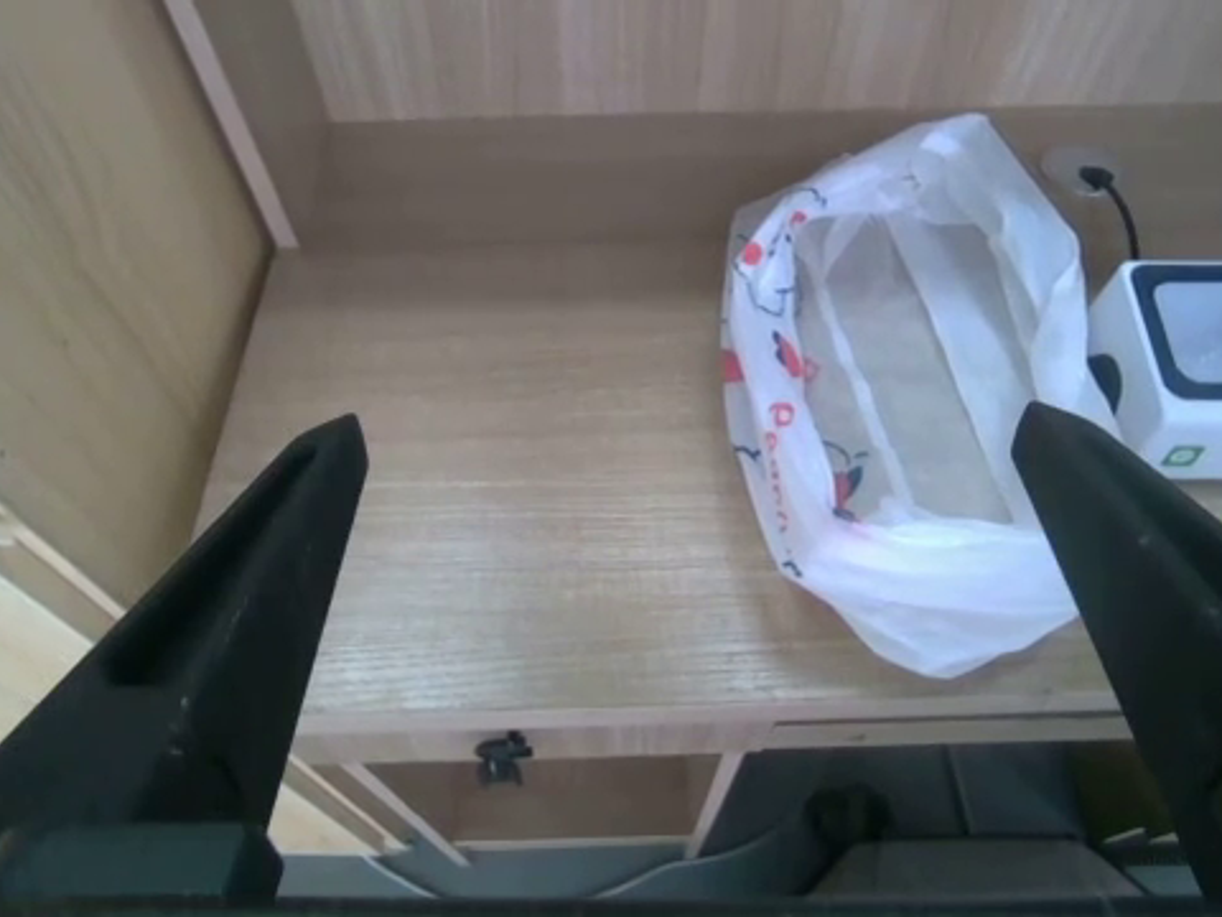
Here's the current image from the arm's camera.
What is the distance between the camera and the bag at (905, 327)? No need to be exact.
0.54 m.
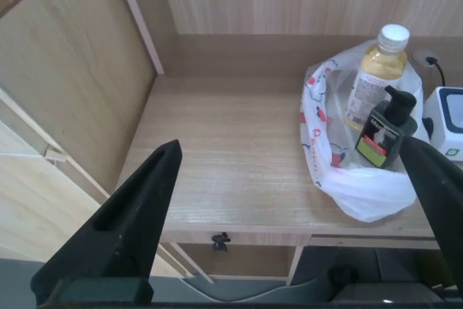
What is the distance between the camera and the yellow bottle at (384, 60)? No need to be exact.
0.41 m.
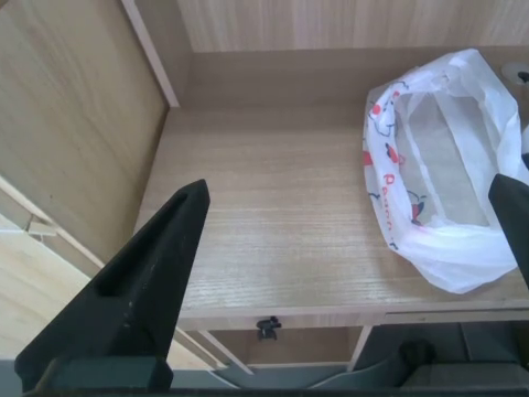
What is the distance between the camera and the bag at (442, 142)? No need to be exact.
0.54 m.
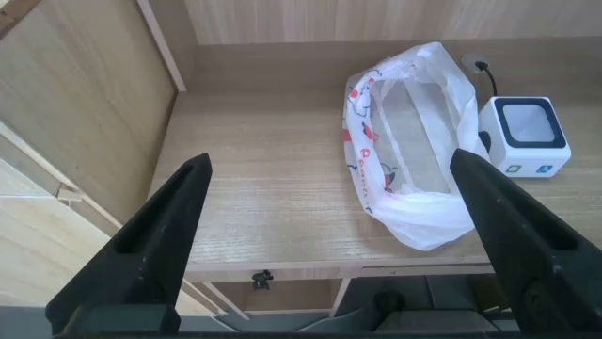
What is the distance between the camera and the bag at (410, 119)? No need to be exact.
0.54 m.
